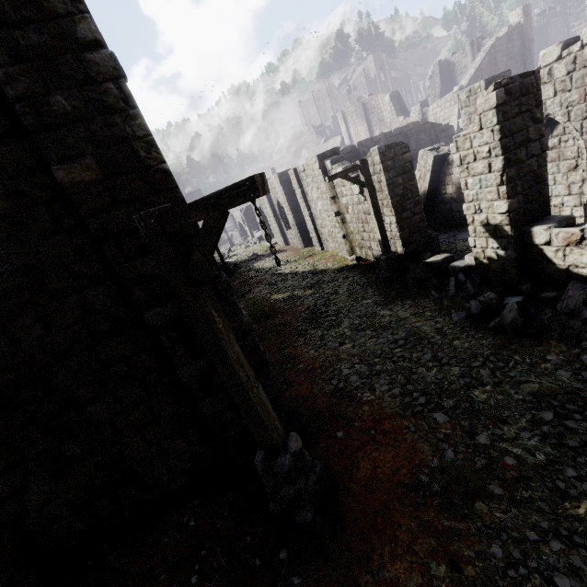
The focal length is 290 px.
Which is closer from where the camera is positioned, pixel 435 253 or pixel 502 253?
pixel 502 253

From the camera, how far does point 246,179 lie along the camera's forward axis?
2.51 metres

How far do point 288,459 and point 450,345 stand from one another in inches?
197

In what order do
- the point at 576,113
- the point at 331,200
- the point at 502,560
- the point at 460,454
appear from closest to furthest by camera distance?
the point at 502,560 < the point at 460,454 < the point at 576,113 < the point at 331,200

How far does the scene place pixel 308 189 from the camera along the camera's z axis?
1933 cm

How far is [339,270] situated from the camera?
51.0 ft

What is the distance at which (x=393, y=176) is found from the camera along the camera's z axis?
10982 millimetres

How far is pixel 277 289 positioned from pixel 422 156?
408 inches

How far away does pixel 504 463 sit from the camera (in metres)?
4.23

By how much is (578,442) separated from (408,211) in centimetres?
904

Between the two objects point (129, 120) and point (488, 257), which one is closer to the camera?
point (129, 120)

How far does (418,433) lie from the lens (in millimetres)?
5184

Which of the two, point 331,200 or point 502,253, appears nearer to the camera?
point 502,253

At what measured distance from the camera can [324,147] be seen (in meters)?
51.5

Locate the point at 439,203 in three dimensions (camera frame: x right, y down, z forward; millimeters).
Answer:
(8053, -4957, 16246)

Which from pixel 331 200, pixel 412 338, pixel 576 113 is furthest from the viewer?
pixel 331 200

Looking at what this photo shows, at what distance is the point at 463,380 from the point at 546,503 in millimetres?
2417

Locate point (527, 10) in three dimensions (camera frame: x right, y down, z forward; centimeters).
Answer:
(2276, -2750, 2859)

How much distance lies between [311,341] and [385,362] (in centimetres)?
283

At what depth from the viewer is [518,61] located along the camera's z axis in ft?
98.0

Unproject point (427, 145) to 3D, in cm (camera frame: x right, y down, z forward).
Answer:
(1010, -1114, 2220)

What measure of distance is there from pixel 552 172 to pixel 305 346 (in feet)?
36.7

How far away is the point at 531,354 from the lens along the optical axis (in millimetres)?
5995
